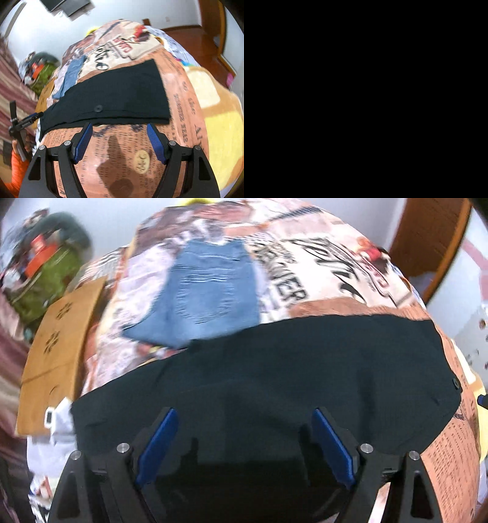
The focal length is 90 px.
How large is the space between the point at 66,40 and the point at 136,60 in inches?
61.13

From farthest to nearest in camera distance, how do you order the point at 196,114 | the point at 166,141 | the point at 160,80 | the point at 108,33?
the point at 108,33 → the point at 160,80 → the point at 196,114 → the point at 166,141

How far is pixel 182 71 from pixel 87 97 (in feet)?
0.85

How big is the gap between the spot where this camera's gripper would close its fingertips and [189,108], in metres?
0.14

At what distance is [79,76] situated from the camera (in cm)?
38.7

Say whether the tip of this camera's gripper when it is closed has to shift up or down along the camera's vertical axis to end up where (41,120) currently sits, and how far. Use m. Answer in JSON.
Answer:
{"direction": "down", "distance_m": 0.081}

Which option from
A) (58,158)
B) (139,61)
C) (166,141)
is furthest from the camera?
(139,61)

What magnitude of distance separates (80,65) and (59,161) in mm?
587

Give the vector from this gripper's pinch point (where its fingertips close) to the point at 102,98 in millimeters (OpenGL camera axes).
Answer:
(-42, 42, -92)

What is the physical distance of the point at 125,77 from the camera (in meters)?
0.24

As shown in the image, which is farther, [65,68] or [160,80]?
[65,68]

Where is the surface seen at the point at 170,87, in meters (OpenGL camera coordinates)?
(0.121, 0.033, -0.198)

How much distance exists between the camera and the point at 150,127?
101 mm

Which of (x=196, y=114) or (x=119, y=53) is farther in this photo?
(x=119, y=53)

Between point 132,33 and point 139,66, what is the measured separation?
1.057 feet

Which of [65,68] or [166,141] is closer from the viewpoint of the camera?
[166,141]

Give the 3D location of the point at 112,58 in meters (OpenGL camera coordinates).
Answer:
(-0.025, 0.170, -0.354)

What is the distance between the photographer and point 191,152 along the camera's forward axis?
55 mm

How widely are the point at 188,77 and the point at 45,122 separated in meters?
0.62

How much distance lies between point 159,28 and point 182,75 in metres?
1.65

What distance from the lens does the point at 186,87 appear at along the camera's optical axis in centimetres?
17.4

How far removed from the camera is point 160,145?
2.85 inches

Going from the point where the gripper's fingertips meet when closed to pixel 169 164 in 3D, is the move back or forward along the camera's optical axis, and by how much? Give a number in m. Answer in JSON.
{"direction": "back", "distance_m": 0.081}

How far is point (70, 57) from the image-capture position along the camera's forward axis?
0.66m

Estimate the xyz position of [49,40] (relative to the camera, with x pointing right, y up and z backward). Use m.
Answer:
(-1.215, 1.060, -1.048)

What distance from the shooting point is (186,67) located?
19.0cm

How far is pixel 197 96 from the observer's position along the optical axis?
0.15 m
